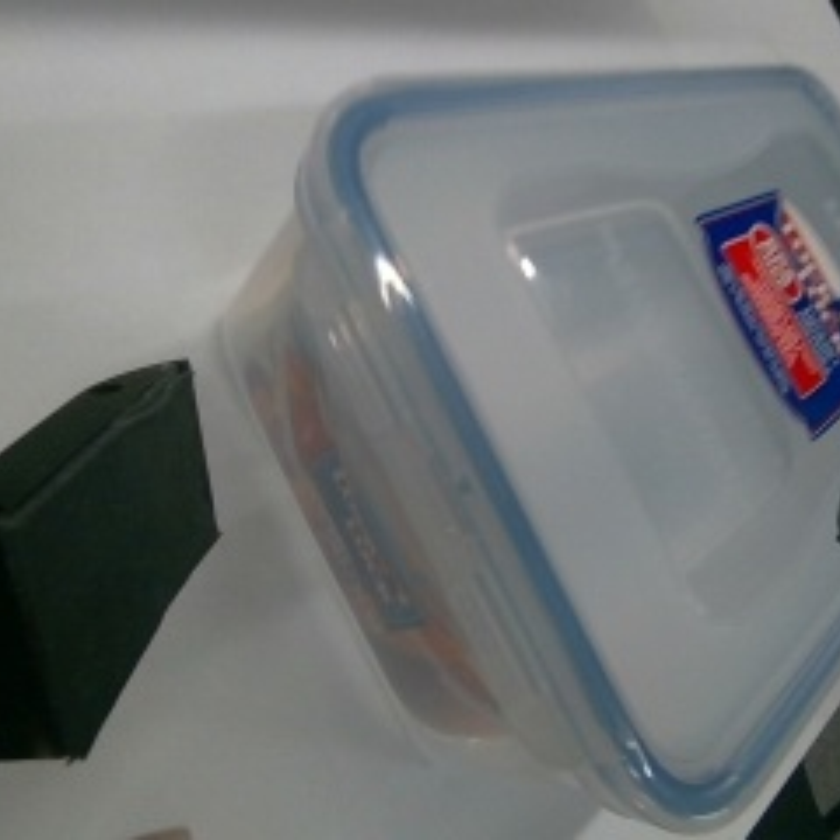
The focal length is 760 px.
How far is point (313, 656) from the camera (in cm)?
15.2
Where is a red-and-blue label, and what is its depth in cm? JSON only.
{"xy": [792, 309], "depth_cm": 16.5}
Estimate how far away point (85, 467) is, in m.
0.07
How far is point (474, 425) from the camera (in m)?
0.11
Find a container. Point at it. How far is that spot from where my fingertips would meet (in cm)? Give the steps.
Where the fingertips would meet: pixel (509, 387), depth ~ 10.8 cm
Container: pixel (575, 306), depth ~ 12.5 cm
Ahead = object depth - fingertip depth = 12.5 - 10.8 = 1.7 cm
Right of the fingertips ~ 1.2 cm
Down from the fingertips ~ -1.4 cm
Total distance = sqrt(ahead**2 + right**2 + down**2) = sqrt(1.7**2 + 1.2**2 + (-1.4)**2) = 2.5 cm
